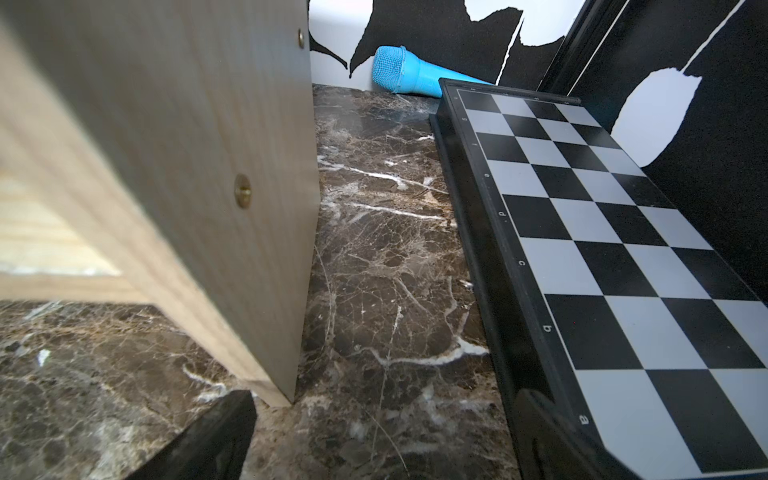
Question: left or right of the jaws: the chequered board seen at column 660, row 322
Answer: right

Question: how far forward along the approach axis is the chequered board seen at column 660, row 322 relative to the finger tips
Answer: ~60 mm

